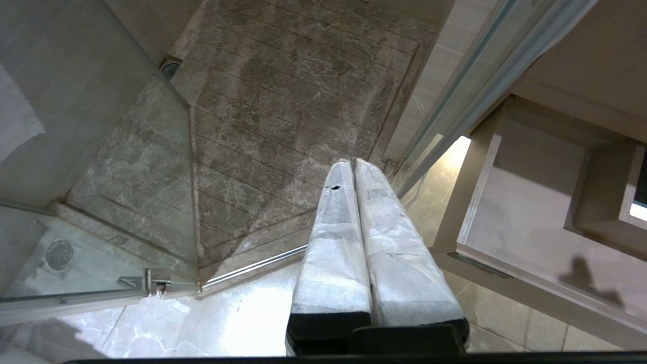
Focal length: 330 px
Q1. From pixel [497, 266], how far is pixel [508, 182]? (in cm) Tell me briefly.
A1. About 25.1 cm, straight-line.

Q2. How far is pixel [263, 329] from where the picture was taken? (in cm) Tell me briefly.
A2. It's about 86.0 cm away.

Q3. Is pixel [508, 182] located more distant from the camera compared to pixel [304, 186]?
A3. no

Q4. Please tell me the depth of pixel [216, 213] as seen from the camera. (in cm) Tell me briefly.
A4. 91.2 cm, roughly.

Q5. Find the depth of pixel [497, 266]. (in cm) Tell me briefly.
A5. Depth: 60.1 cm.

Q6. depth from camera for pixel [369, 17]
(in cm) Tell me briefly.
A6. Approximately 111.2 cm.

Q7. Distance of pixel [592, 177] from the lens? (in cm) Tell me briefly.
A7. Looks like 71.7 cm.

